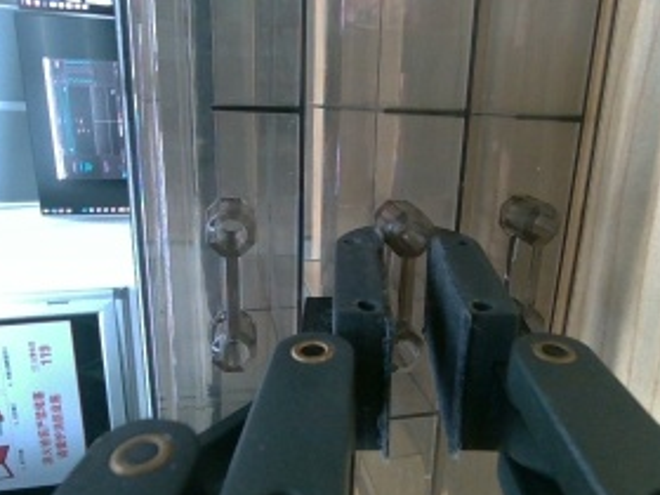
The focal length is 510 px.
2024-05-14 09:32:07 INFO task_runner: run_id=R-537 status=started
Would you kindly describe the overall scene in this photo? A black gripper reaches towards a transparent panelled surface with a row of clear, faceted knobs. A pale wooden surface runs along the right side. On the left there are a lit screen and a white sign with red writing, both appearing turned on their side.
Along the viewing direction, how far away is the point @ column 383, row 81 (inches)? 3.5 in
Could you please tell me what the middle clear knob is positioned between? The two black gripper jaws.
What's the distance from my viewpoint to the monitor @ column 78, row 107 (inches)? 66.9 in
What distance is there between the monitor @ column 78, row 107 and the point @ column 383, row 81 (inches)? 73.3 in
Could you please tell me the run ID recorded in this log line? The run ID recorded in the log line is R-537.
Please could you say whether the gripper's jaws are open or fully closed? The jaws are open, with a gap between them.
